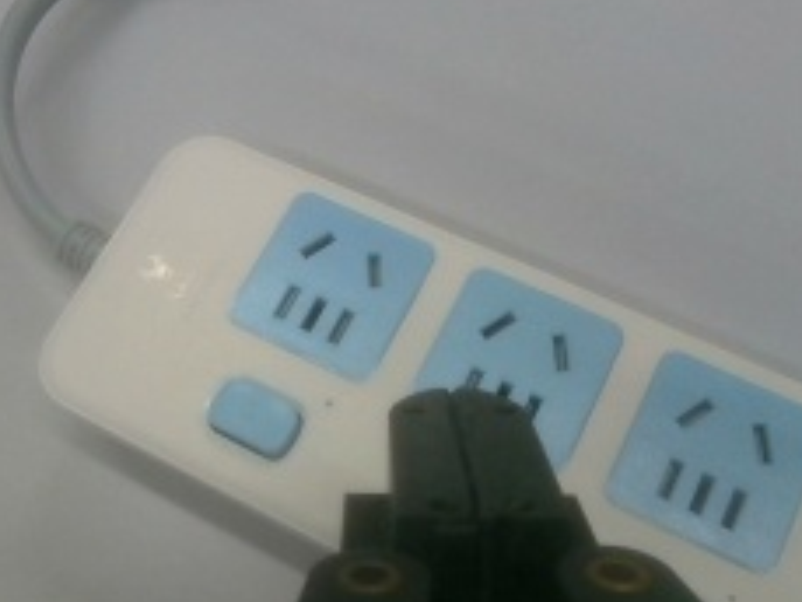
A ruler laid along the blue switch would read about 19 mm.
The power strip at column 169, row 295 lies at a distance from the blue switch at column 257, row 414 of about 33 mm.
